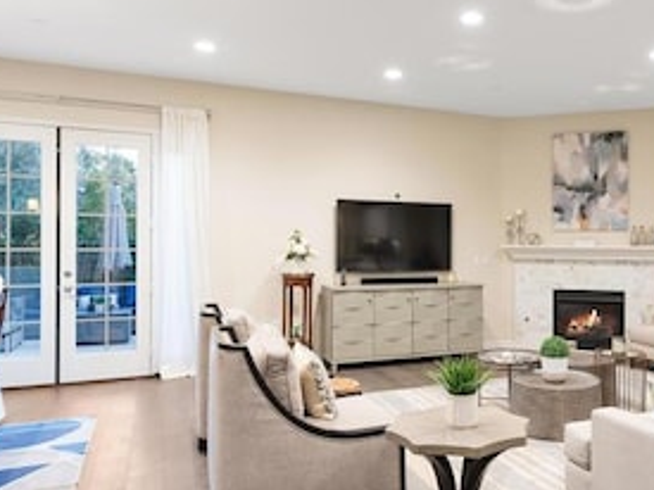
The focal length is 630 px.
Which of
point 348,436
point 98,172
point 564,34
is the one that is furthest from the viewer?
point 98,172

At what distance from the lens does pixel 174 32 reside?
515cm

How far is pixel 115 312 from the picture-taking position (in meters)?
6.61

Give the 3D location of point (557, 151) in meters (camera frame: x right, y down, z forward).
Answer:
(2.85, -1.16, 7.25)

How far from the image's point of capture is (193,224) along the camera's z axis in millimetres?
6565

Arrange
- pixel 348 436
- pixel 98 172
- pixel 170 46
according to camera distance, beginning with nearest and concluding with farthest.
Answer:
pixel 348 436 → pixel 170 46 → pixel 98 172

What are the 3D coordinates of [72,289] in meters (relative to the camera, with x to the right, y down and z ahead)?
(-2.26, 0.41, 6.49)

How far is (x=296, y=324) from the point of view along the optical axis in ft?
22.2

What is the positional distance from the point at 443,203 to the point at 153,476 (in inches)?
184

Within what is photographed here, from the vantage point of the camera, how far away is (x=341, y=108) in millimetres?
7132

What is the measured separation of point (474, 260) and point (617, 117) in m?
2.43

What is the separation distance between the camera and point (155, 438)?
15.2 ft

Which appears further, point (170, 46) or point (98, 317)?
point (98, 317)

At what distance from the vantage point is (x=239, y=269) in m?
6.84

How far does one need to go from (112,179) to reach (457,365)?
4.91 metres

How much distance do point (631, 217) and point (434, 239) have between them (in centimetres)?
235

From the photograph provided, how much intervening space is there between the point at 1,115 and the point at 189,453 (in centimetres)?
374

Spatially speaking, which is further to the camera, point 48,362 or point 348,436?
point 48,362

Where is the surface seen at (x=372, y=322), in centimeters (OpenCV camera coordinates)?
(54, 82, 676)

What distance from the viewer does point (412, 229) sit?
287 inches

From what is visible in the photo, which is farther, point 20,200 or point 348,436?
point 20,200

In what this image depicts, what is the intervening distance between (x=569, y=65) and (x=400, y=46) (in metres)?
1.57

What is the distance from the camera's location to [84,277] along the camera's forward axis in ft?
21.4
